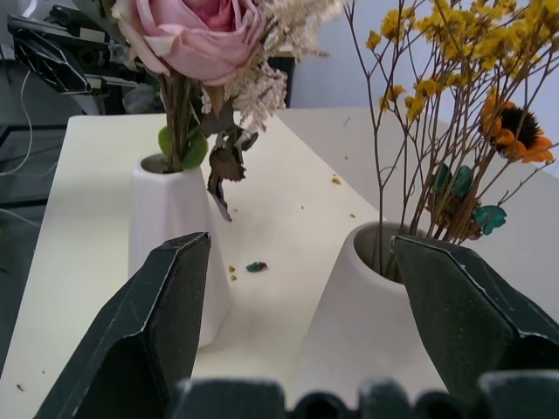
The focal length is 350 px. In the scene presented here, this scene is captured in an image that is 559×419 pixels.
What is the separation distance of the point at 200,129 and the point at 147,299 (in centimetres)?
16.3

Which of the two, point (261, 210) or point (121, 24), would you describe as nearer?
point (121, 24)

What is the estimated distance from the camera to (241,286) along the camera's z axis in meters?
0.342

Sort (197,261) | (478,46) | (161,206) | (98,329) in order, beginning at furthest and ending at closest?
(161,206)
(478,46)
(197,261)
(98,329)

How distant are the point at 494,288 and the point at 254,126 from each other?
0.587 feet

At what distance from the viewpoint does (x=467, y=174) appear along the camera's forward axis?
0.163 m

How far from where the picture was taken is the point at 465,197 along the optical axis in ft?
0.542

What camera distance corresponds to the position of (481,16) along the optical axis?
146mm

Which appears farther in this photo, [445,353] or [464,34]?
[464,34]

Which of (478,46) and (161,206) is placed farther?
(161,206)

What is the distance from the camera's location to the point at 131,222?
0.224m

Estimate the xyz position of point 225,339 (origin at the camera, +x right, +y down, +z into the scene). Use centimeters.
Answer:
(-4.2, 10.9, 29.0)

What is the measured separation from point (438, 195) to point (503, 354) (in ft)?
0.411

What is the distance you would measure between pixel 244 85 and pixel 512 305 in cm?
17.3

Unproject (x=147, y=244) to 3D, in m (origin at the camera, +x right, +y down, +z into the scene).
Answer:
(-0.082, 0.022, 0.219)

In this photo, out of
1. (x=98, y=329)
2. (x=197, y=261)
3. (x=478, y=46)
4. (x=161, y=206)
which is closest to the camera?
(x=98, y=329)

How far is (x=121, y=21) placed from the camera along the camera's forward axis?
0.487 ft

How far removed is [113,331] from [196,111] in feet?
0.540

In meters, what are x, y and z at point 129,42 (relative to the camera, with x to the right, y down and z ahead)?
(-0.068, -0.078, 0.158)

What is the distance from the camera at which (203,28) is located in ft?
0.517

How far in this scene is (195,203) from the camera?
225 mm

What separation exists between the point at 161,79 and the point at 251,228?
26.3 centimetres

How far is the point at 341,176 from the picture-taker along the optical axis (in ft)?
1.872
